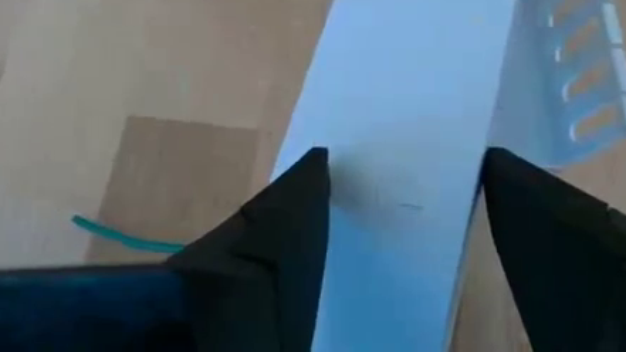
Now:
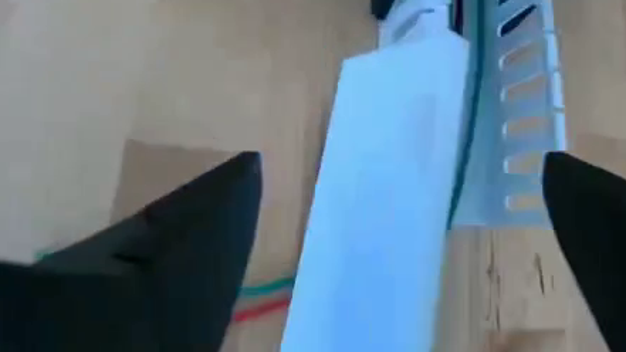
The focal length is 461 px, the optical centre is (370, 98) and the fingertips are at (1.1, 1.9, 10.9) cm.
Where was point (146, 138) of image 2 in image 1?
[148, 114]
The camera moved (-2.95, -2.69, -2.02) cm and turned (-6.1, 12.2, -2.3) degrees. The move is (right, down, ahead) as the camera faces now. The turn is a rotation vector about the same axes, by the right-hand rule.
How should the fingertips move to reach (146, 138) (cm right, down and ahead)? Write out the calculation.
In image 1: (148, 114)
Lens distortion: small
Corrected for the turn = (148, 114) rotated by (6.1, -12.2, 2.3) degrees = (10, 51)
Disparity in x = 10 - 146 = -136 px
Pixels from centre = 10 - 370 = -360 px
Depth = (focal length · move right - pixels from centre · move ahead) / disparity = (461 · (-2.95) - (-360) · (-2.02)) / (-136) = (-1359.95 - 727.2) / (-136) = -2087.15 / (-136) = 15.3 cm
Right of the camera = (x - centre x) · depth / focal length = (146 - 370) · 15.3 / 461 = -7.4 cm
Down from the camera = (y - centre y) · depth / focal length = (138 - 98) · 15.3 / 461 = 1.3 cm
Offset = (right, down, depth) - fingertips = (-7.4, 1.3, 15.3) - (1.1, 1.9, 10.9) = (-8.5, -0.6, 4.4) cm
Between the fingers? no
